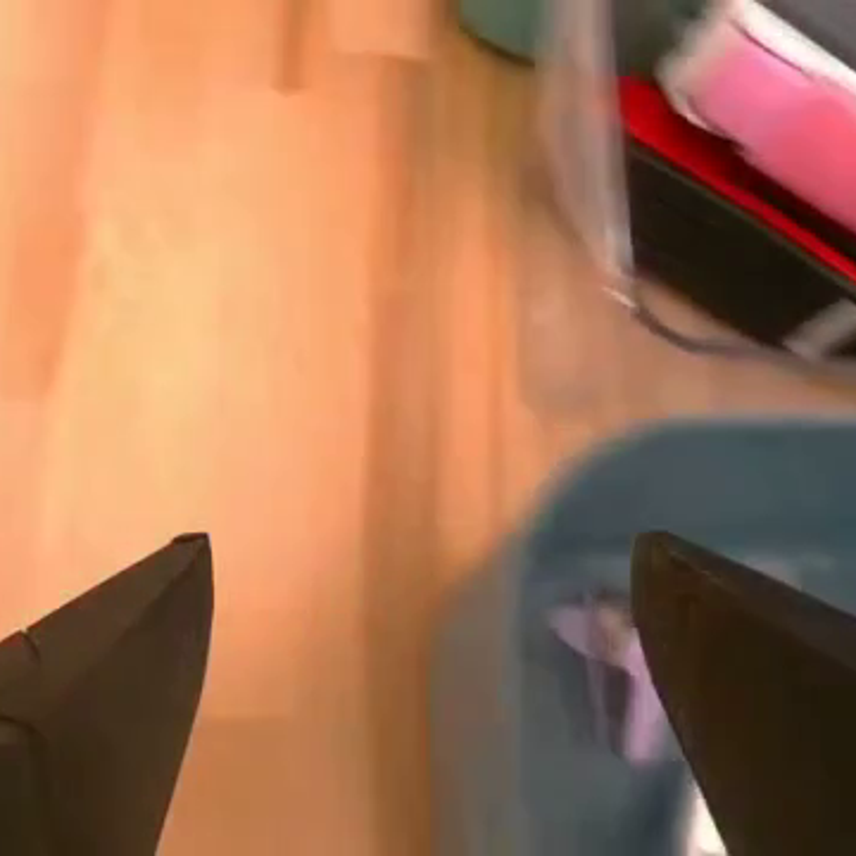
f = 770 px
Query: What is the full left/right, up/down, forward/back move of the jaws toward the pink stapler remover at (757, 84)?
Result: 12.2 centimetres to the right, 7.5 centimetres up and 18.3 centimetres forward
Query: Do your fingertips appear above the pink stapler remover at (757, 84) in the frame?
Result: no
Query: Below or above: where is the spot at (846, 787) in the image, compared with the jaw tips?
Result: below
